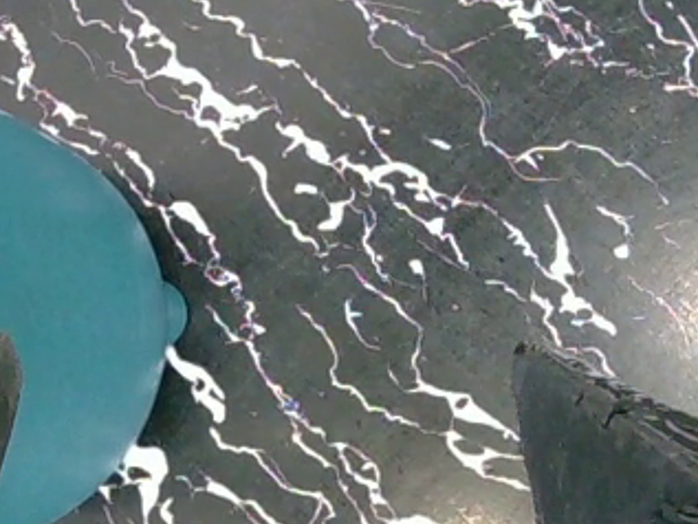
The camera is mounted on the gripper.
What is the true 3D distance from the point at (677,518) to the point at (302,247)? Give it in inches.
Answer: About 13.4 in
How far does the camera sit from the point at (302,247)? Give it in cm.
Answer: About 42.7 cm
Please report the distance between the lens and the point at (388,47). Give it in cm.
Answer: About 42.7 cm
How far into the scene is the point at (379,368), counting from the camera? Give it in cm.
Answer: About 40.9 cm
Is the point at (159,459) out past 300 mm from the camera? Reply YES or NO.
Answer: YES
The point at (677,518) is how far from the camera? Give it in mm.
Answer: About 93 mm
